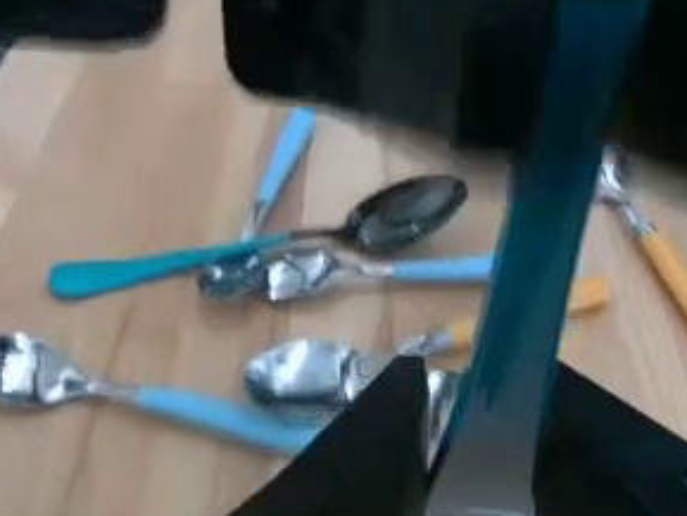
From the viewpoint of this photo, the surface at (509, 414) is 0.086 m away.
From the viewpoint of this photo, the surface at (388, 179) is 0.423 m away.
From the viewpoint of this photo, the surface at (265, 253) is 0.368 m away.
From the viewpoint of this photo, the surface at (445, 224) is 0.404 m away.
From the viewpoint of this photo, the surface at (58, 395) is 0.310 m away.
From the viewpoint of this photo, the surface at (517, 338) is 0.080 m away.
